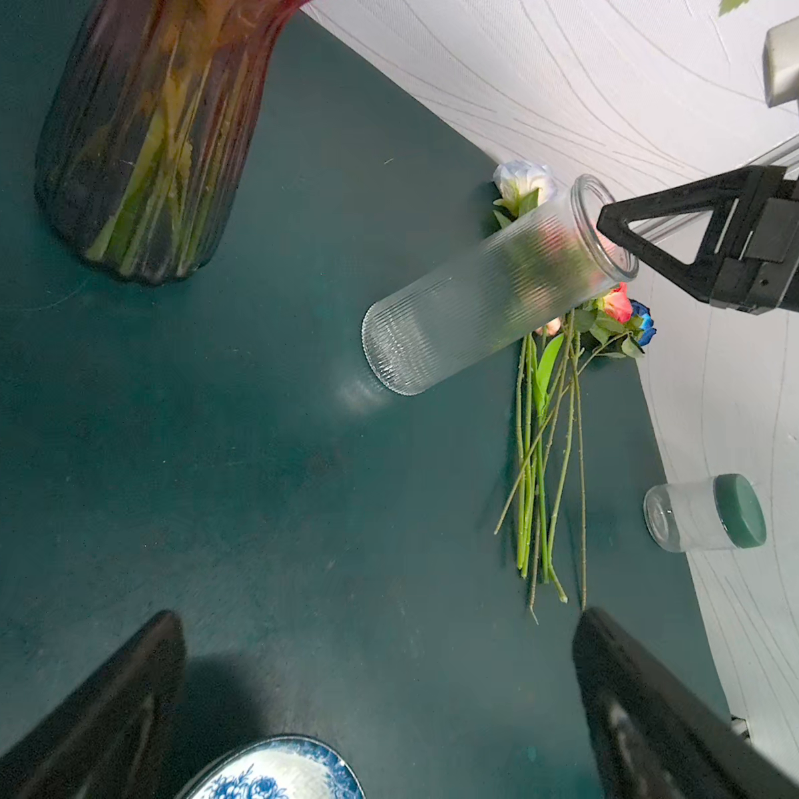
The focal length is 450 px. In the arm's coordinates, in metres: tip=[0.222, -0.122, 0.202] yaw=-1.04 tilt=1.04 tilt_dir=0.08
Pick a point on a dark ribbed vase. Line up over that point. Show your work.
Dark ribbed vase: pixel (147, 138)
Spot straight below the gripper: (156, 614)
Gap right in the picture: about -0.063 m
Gap up in the picture: about 0.193 m
Picture right, in the arm's axes = (cos(yaw), sin(yaw)) = (cos(-1.04), sin(-1.04)) = (0.506, -0.862)
Picture up, in the arm's axes = (-sin(yaw), cos(yaw)) = (0.862, 0.506)
Move = gap right * picture right + gap up * picture up = -0.063 * (0.506, -0.862) + 0.193 * (0.862, 0.506) = (0.134, 0.152) m
Target = tip + move = (0.222, -0.122) + (0.134, 0.152) = (0.356, 0.030) m
Length of the move = sqrt(0.134^2 + 0.152^2) = 0.203 m
Lined up to begin with (within 0.02 m)? 0.203 >= 0.02, so no
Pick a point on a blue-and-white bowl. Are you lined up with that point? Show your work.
Blue-and-white bowl: pixel (279, 771)
Spot straight below the gripper: (156, 614)
Gap right in the picture: about 0.063 m
Gap up in the picture: about -0.067 m
Picture right, in the arm's axes = (cos(yaw), sin(yaw)) = (cos(-1.04), sin(-1.04)) = (0.506, -0.862)
Picture up, in the arm's axes = (-sin(yaw), cos(yaw)) = (0.862, 0.506)
Move = gap right * picture right + gap up * picture up = 0.063 * (0.506, -0.862) + (-0.067) * (0.862, 0.506) = (-0.026, -0.088) m
Target = tip + move = (0.222, -0.122) + (-0.026, -0.088) = (0.196, -0.210) m
Length of the move = sqrt((-0.026)^2 + (-0.088)^2) = 0.092 m
Lined up (within 0.02 m)? 0.092 >= 0.02, so no
